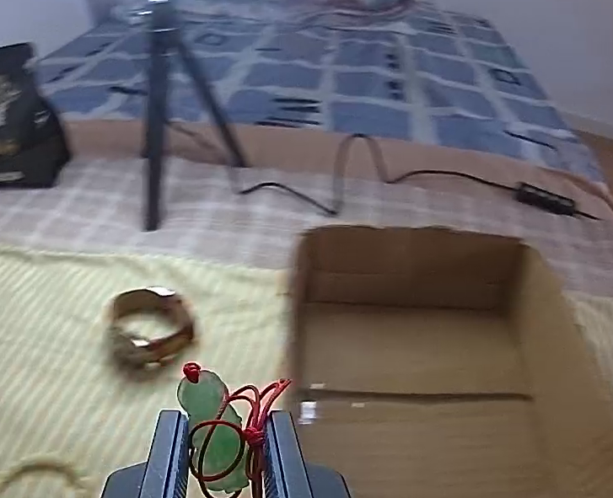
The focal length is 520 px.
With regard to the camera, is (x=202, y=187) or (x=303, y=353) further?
(x=202, y=187)

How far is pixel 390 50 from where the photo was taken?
0.963 metres

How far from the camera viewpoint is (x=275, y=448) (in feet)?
0.336

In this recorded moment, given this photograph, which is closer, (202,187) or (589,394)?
(589,394)

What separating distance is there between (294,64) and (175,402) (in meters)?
0.696

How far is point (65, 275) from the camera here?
375 mm

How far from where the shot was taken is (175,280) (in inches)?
14.71

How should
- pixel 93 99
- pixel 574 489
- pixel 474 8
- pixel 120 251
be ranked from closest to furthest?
pixel 574 489 < pixel 120 251 < pixel 93 99 < pixel 474 8

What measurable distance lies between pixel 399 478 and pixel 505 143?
524 millimetres

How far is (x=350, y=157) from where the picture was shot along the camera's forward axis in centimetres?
54.9

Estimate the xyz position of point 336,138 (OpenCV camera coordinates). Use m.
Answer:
(0.036, -0.125, 0.581)

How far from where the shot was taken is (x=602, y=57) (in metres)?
1.428

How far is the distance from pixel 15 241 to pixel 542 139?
0.679 metres

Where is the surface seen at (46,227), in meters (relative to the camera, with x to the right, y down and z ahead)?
(-0.231, -0.022, 0.424)

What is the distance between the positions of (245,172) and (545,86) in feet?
4.625

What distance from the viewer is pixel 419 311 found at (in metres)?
0.358

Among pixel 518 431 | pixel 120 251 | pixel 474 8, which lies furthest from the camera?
pixel 474 8

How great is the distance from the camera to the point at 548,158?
633mm

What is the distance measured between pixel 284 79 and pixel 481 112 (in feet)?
1.012

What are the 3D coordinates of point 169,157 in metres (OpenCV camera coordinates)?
(-0.143, -0.098, 0.532)

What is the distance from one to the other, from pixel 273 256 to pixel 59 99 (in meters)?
0.515

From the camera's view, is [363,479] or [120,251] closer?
[363,479]

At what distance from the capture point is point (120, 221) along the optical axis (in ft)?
1.444
